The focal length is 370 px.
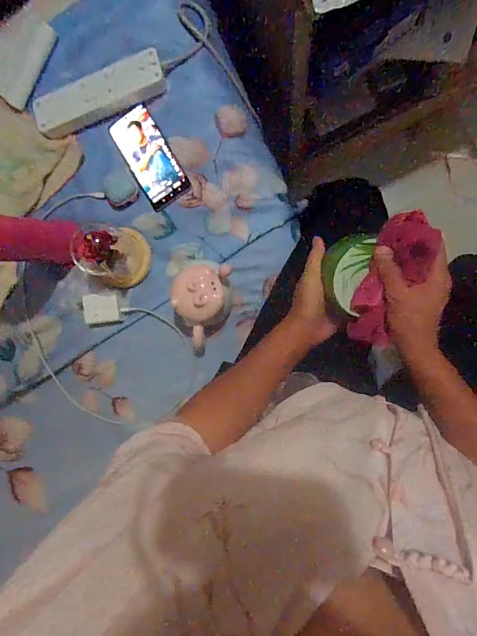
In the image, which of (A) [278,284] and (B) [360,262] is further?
(A) [278,284]

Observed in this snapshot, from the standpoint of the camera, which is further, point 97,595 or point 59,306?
point 59,306

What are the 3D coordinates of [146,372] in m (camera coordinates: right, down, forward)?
(-0.161, 0.097, 0.641)

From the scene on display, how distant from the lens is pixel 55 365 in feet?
2.14

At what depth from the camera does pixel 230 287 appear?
0.62 meters

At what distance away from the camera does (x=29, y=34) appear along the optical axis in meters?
0.62

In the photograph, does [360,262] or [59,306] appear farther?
[59,306]

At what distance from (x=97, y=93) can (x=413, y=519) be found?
70.1 cm

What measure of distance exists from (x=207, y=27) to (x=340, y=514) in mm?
702

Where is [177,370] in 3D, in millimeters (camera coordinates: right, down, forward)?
(-105, 91, 630)

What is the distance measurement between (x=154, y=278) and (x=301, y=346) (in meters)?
0.28

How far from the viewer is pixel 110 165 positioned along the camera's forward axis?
0.63m

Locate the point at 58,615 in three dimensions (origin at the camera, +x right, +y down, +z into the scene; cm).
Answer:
(-8.6, 14.3, 16.7)

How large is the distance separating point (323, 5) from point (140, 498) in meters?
0.56

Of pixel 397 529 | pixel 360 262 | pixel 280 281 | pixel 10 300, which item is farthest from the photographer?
pixel 10 300

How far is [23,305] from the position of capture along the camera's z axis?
0.65 metres

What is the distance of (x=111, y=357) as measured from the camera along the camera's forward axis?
65.5 centimetres

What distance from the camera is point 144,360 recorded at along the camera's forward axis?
0.64 m

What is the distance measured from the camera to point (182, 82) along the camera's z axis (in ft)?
2.00

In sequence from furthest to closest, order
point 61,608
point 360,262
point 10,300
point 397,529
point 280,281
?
point 10,300, point 280,281, point 360,262, point 397,529, point 61,608

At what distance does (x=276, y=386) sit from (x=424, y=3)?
0.52 meters

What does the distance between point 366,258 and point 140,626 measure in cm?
40.5

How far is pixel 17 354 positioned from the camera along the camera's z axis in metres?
0.66
